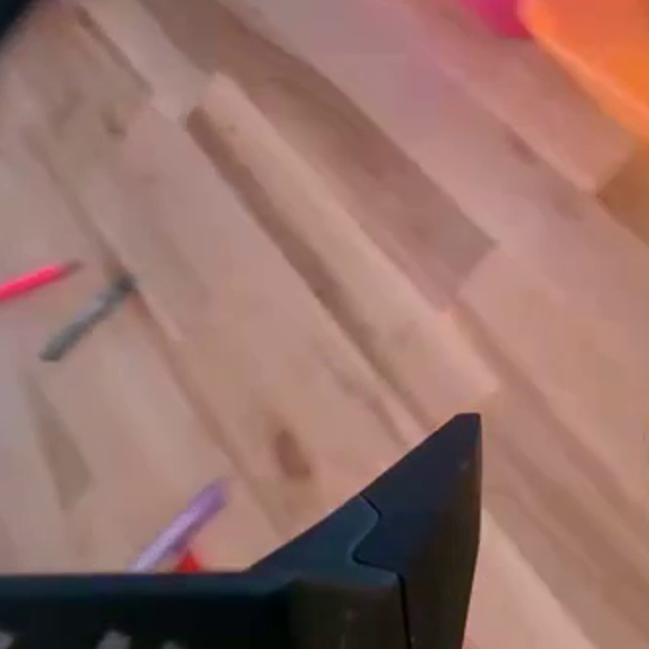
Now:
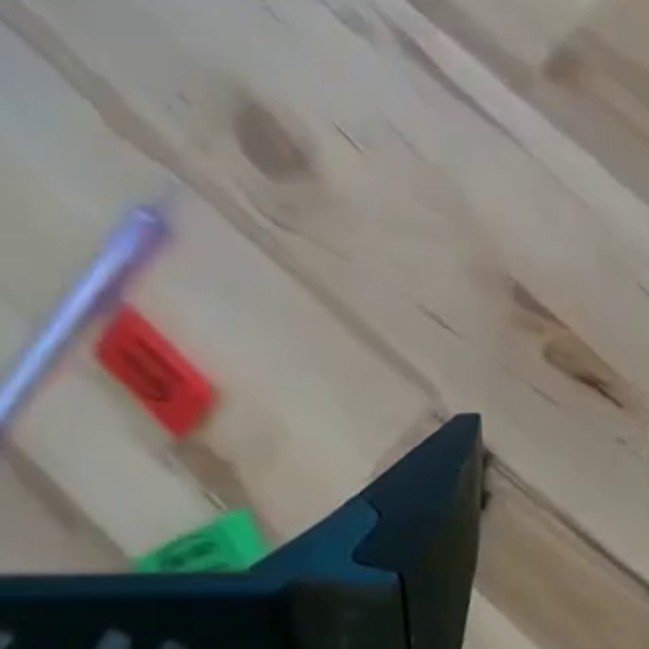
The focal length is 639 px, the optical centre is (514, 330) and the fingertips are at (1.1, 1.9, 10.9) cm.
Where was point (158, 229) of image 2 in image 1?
[217, 502]
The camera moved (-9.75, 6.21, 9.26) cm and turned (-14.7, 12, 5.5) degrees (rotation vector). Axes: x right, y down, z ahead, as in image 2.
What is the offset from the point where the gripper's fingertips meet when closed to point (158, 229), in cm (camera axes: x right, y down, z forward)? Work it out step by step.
Same point in image 1: (217, 502)
Lens distortion: small
With the camera's turn undone = (217, 502) rotated by (14.7, -12, -5.5) degrees = (64, 381)
Disparity in y = 381 - 229 = 152 px
Pixels from centre = 381 - 330 = 51 px
Depth = (focal length * move down - pixels from centre * move ahead) / disparity = (639 * 6.21 - 51 * 9.26) / 152 = (3968.19 - 472.26) / 152 = 3495.93 / 152 = 23.0 cm
Right of the camera ~ -13.0 cm
Down from the camera ~ -3.7 cm
Offset = (right, down, depth) - fingertips = (-13.0, -3.7, 23.0) - (1.1, 1.9, 10.9) = (-14.1, -5.6, 12.1) cm
If I closed now, would that point be between the fingertips? no
